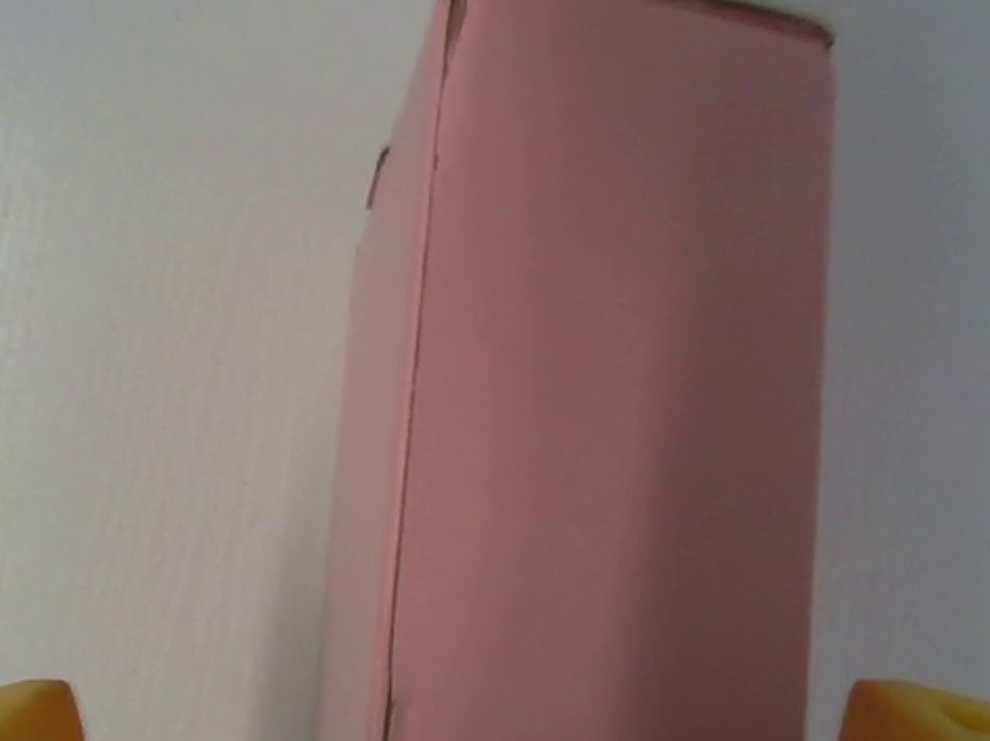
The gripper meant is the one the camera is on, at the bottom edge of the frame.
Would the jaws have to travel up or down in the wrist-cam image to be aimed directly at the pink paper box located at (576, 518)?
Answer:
Up
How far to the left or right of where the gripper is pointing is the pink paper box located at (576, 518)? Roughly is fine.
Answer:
Right by 1 cm
